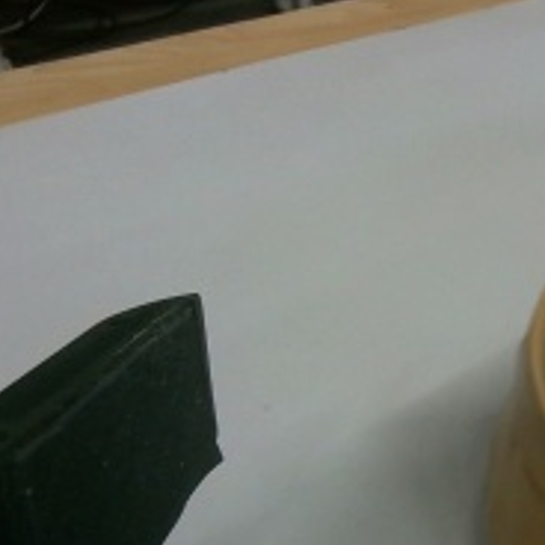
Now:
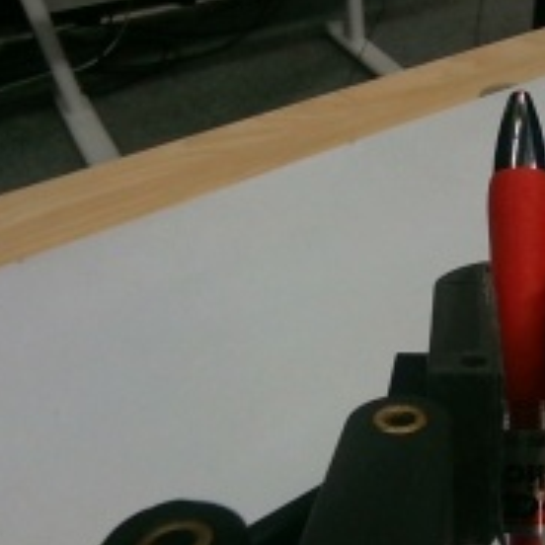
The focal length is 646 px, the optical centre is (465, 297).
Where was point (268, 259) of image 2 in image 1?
[94, 190]
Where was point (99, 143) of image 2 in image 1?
hidden
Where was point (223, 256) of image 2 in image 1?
[40, 185]
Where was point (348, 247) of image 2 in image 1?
[195, 180]
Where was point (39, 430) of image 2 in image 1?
out of view
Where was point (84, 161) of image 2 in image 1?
hidden
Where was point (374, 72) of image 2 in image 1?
hidden
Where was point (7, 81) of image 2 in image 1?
out of view
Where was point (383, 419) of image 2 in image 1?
on the gripper
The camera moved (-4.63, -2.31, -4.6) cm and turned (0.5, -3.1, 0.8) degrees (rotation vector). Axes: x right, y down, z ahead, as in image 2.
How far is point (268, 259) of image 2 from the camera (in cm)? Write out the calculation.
Match in image 1: (94, 190)
Lens distortion: small
With the camera's turn undone = (94, 190) rotated by (-0.5, 3.1, -0.8) degrees = (138, 204)
Parallax in x = 138 - 268 = -130 px
Pixels from centre = 138 - 465 = -327 px
Depth = (focal length * move right - pixels from centre * move ahead) / parallax = (646 * (-4.63) - (-327) * (-4.6)) / (-130) = (-2990.98 - 1504.2) / (-130) = -4495.18 / (-130) = 34.6 cm
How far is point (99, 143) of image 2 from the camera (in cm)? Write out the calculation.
Match in image 1: hidden, so can't triangulate
Depth by eye: about 145.4 cm
